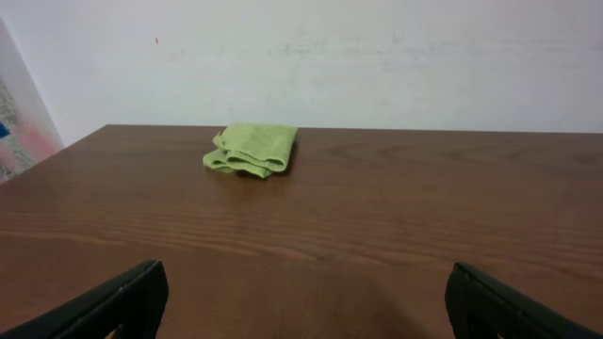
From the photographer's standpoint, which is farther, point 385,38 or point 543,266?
point 385,38

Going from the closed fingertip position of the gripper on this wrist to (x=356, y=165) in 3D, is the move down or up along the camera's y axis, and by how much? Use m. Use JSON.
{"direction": "up", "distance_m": 0.042}

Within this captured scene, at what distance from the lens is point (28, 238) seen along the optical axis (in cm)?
37.4

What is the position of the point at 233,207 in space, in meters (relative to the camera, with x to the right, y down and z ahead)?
(-0.095, 0.050, 0.411)

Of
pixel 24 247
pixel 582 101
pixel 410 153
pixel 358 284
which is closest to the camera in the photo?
pixel 358 284

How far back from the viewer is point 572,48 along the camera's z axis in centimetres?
51.6

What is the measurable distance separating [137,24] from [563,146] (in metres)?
0.826

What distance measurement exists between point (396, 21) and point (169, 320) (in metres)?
0.557

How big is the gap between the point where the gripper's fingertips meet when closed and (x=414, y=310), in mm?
219

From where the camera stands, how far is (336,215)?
1.268 feet

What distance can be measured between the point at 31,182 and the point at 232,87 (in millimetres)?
384

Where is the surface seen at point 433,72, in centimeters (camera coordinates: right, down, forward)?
(24.3, -18.2, 57.0)

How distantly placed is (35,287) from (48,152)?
648 millimetres

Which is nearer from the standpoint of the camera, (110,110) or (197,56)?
(197,56)

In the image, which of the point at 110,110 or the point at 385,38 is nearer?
the point at 385,38

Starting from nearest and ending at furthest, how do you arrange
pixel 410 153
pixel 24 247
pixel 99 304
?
pixel 99 304, pixel 24 247, pixel 410 153

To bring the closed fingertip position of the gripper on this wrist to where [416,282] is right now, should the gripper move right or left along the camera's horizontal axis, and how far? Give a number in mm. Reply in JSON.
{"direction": "right", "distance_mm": 110}

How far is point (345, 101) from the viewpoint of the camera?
623mm

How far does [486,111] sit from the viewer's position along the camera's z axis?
1.931 ft

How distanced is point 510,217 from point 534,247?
0.050 m

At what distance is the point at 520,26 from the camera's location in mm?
513

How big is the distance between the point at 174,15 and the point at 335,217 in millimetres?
508

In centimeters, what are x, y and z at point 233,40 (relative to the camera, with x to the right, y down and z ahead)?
(-13.9, -25.4, 59.8)

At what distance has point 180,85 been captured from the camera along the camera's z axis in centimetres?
66.2

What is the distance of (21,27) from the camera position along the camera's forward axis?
2.151ft

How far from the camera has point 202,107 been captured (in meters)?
0.681

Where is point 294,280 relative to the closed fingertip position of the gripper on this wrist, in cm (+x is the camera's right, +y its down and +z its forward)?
(-0.8, 7.6, 20.9)
